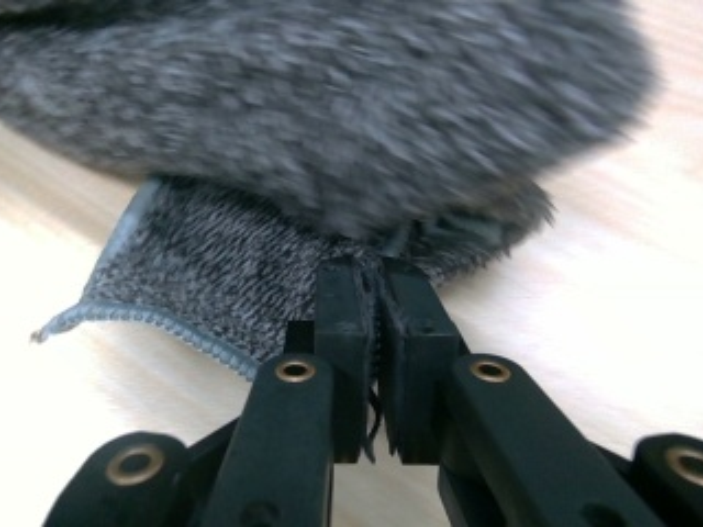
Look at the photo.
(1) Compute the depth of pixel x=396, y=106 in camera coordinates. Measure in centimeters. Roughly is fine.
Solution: It's about 8cm away.
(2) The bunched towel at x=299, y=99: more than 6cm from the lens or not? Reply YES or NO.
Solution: YES
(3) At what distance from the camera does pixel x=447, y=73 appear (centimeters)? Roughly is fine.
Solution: Estimated at 8cm.
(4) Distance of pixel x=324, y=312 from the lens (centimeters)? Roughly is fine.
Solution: Around 8cm.
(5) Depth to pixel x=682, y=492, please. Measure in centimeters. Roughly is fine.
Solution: Close to 5cm.
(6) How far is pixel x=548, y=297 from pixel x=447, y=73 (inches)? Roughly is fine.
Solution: Roughly 3in in a straight line.
